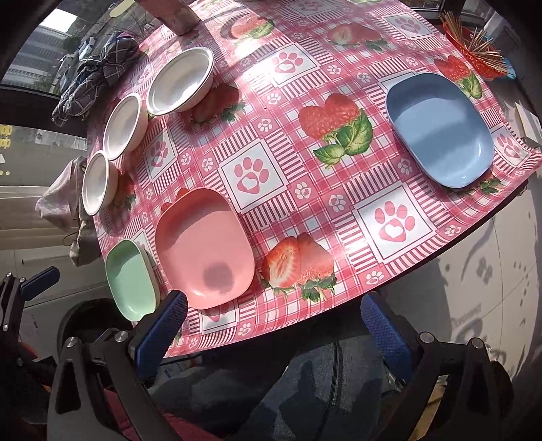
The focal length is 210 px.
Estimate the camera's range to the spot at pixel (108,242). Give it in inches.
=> approximately 13.4in
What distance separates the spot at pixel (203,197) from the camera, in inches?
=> approximately 10.3in
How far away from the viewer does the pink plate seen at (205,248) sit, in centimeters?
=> approximately 27.2cm
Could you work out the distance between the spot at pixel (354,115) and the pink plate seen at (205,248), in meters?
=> approximately 0.256m
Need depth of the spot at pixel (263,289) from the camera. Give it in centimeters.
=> approximately 24.0cm
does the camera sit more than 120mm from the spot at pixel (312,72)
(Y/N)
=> Y
